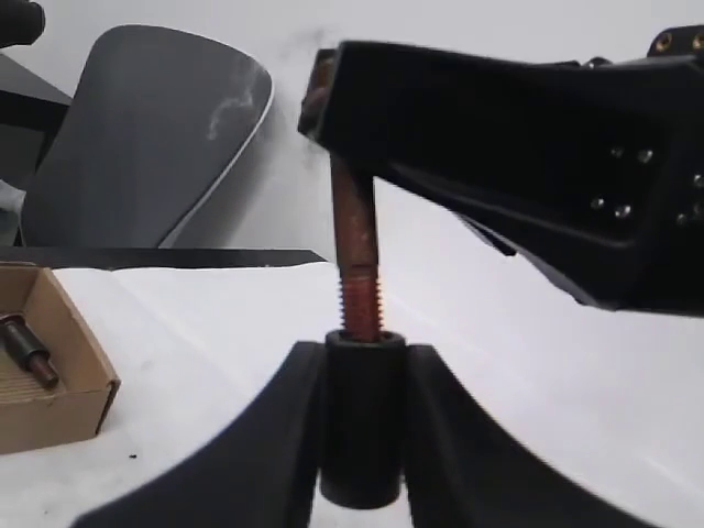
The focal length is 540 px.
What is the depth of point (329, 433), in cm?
11.0
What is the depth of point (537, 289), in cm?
68.5
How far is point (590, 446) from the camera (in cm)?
55.3
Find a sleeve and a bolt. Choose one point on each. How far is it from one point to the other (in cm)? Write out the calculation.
Sleeve: pixel (364, 424), depth ≈ 10.7 cm
Bolt: pixel (355, 246), depth ≈ 11.1 cm
Difference in the image plane ≈ 3.5 cm
Depth difference = 11.1 − 10.7 = 0.4 cm
Total distance = √(difference in the image plane² + depth difference²) = √(3.5² + 0.4²) = 3.5 cm
